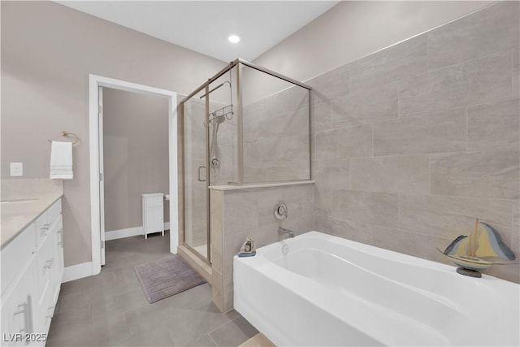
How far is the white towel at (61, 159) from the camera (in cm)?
216.8
